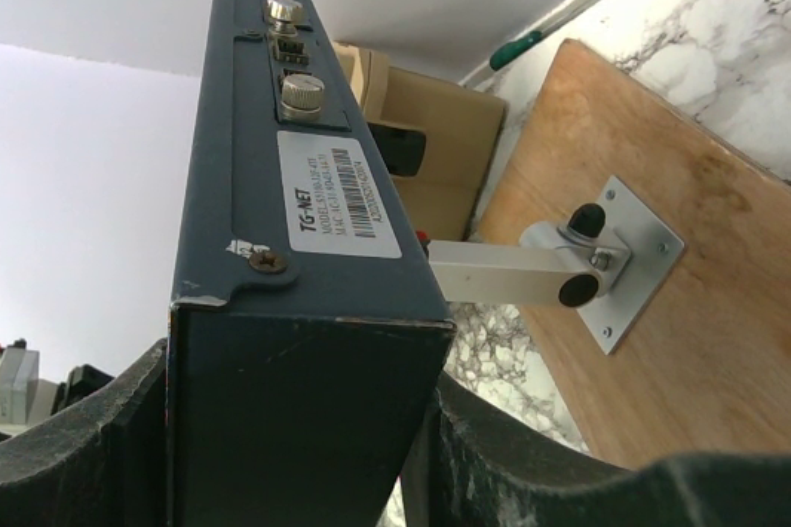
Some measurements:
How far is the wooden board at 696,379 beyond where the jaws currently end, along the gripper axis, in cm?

9

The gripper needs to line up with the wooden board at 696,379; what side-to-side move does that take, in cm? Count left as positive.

-23

